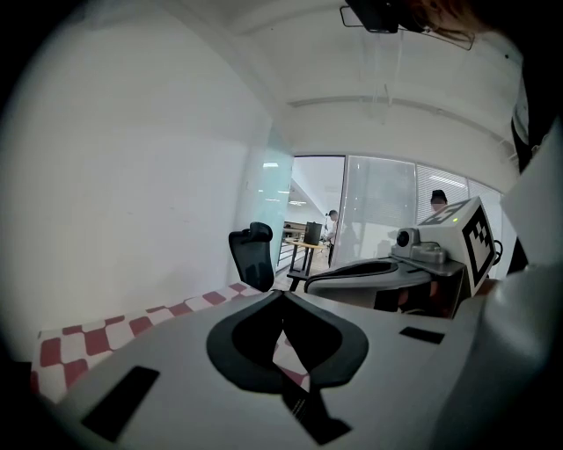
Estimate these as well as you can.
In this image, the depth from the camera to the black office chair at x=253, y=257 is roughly 108 cm.
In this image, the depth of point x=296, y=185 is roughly 245 cm.
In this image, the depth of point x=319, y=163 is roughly 215 cm.
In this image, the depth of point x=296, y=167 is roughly 233 cm.
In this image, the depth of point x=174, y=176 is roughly 72 cm.
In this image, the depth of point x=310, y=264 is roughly 310 cm.
